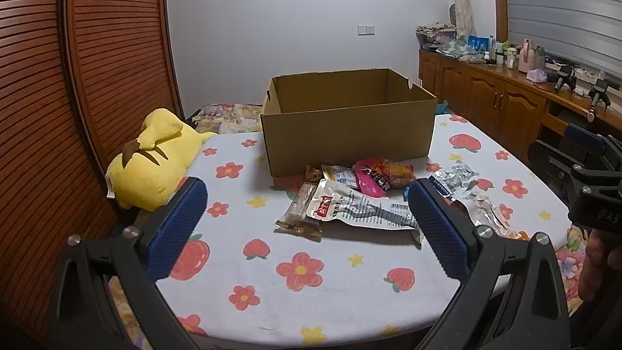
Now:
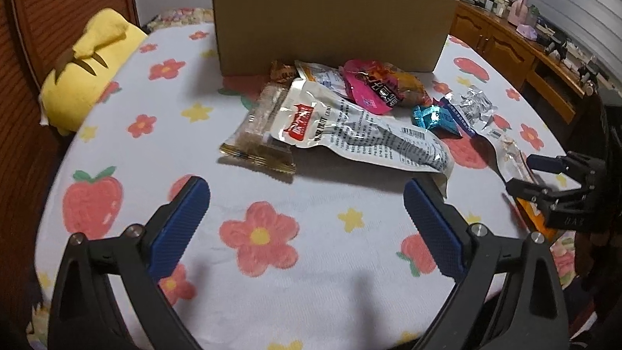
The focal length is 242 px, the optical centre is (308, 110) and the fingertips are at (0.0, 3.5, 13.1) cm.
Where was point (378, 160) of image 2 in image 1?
[372, 225]
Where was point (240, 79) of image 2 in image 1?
[284, 178]
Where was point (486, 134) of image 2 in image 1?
[463, 197]
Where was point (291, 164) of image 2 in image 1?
[320, 231]
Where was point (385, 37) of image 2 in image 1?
[384, 140]
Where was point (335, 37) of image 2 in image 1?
[348, 146]
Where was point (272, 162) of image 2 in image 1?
[308, 230]
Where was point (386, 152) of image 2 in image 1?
[377, 220]
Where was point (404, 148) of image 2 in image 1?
[390, 216]
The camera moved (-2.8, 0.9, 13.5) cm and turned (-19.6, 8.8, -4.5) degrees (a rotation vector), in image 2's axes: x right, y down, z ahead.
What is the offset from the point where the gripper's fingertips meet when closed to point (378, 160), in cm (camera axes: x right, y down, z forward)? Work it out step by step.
Match in image 1: (372, 225)
Lens distortion: too large to triangulate
Estimated depth: about 17.9 cm
Right of the camera: about 5.4 cm
Down from the camera: about 3.9 cm
Offset = (right, down, depth) - fingertips = (5.4, 3.9, 17.9) - (0.0, 3.5, 13.1) = (5.4, 0.4, 4.8) cm
Between the fingers? no
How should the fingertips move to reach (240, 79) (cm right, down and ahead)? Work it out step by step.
Match in image 1: (284, 178)
Lens distortion: too large to triangulate
Estimated depth: about 28.1 cm
Right of the camera: about -8.2 cm
Down from the camera: about -3.7 cm
Offset = (right, down, depth) - fingertips = (-8.2, -3.7, 28.1) - (0.0, 3.5, 13.1) = (-8.2, -7.2, 15.0) cm
Between the fingers? no
